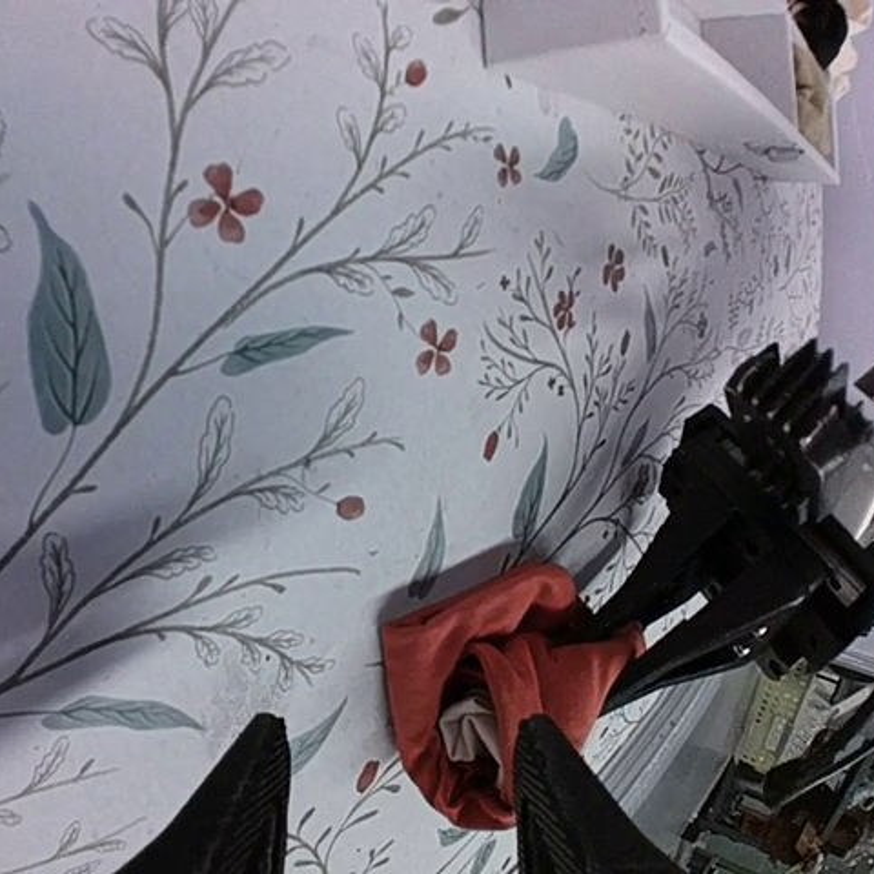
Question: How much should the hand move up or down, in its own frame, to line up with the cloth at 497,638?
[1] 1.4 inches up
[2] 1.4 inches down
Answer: [2]

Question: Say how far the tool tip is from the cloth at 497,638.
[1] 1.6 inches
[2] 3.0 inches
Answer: [2]

